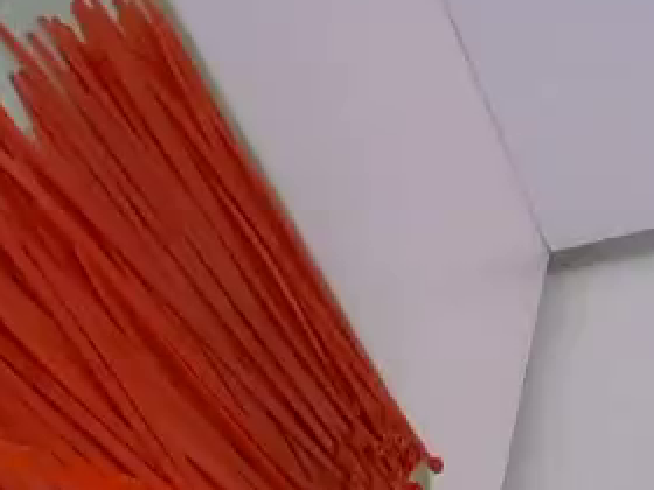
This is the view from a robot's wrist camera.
What's the distance to the spot at (x=444, y=446) from the camera position? Answer: About 25.0 inches from the camera.
the spot at (x=3, y=255) further than 30 inches from cam
Reply YES or NO. Answer: NO.
Note to self: check how much farther the spot at (x=610, y=89) is from the camera than the spot at (x=26, y=61). Answer: My estimate is 17.9 inches.
which one is more distant the spot at (x=501, y=467) or the spot at (x=367, y=274) Answer: That would be the spot at (x=501, y=467).
